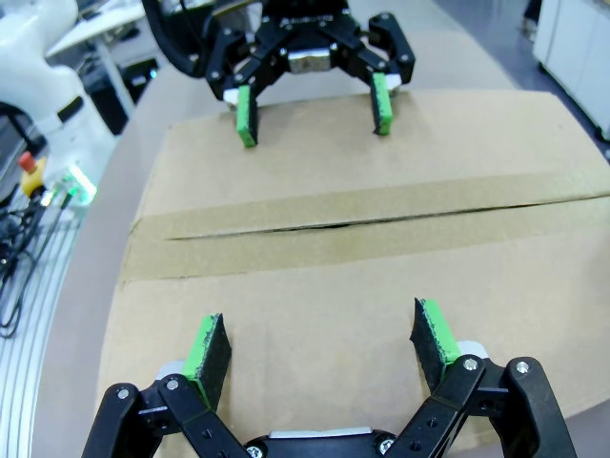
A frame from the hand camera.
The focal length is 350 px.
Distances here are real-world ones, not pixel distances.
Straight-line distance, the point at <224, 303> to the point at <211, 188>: 8.2 cm.
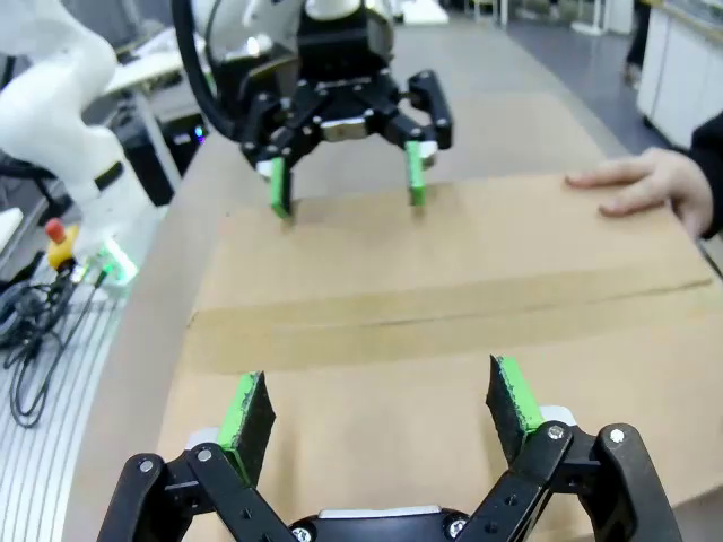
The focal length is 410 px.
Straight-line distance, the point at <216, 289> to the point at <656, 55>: 298.2 cm.
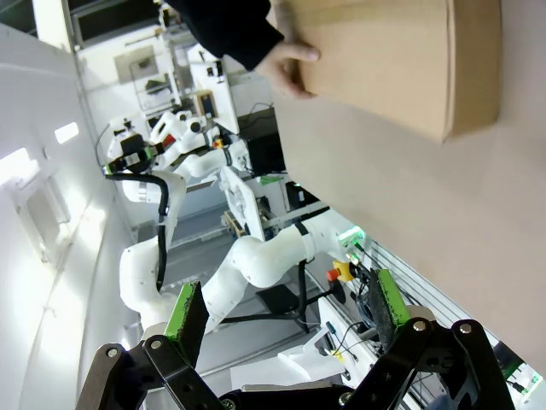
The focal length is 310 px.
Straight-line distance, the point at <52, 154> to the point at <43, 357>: 230.0 cm.
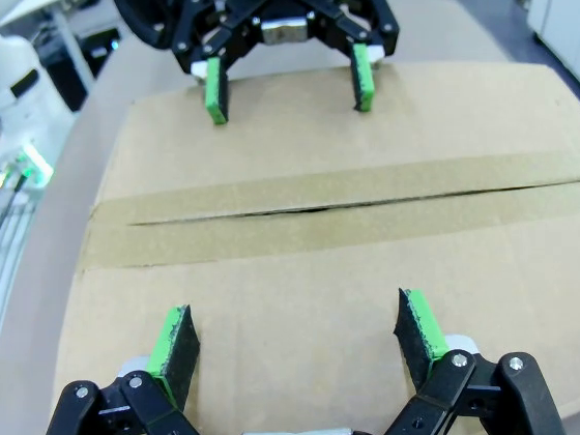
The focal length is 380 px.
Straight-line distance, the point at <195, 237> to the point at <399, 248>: 9.6 cm.
